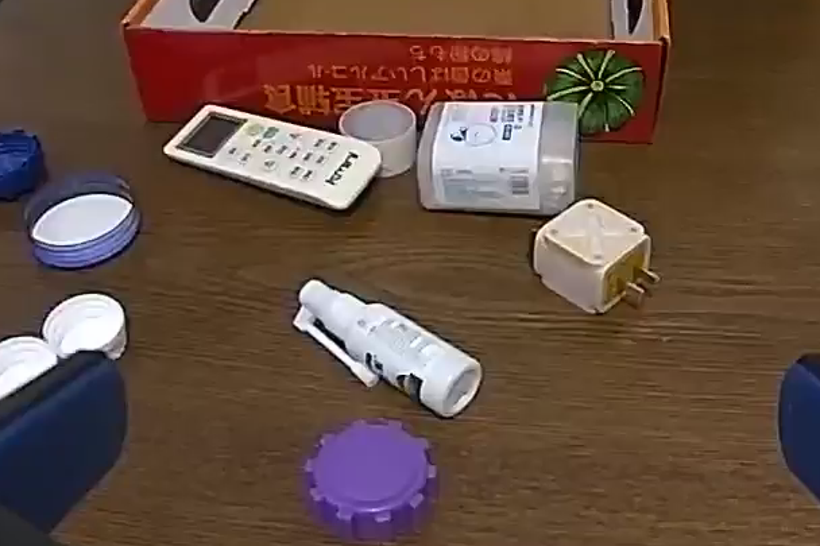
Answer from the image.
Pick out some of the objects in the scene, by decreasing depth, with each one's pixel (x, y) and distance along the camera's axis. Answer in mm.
- white bottle cap: [390, 127]; 584 mm
- white remote control: [329, 170]; 546 mm
- blue bottle cap: [86, 220]; 536 mm
- clear plastic jar: [488, 157]; 522 mm
- white bottle cap: [85, 321]; 455 mm
- white tube bottle: [443, 378]; 414 mm
- purple bottle cap: [366, 480]; 378 mm

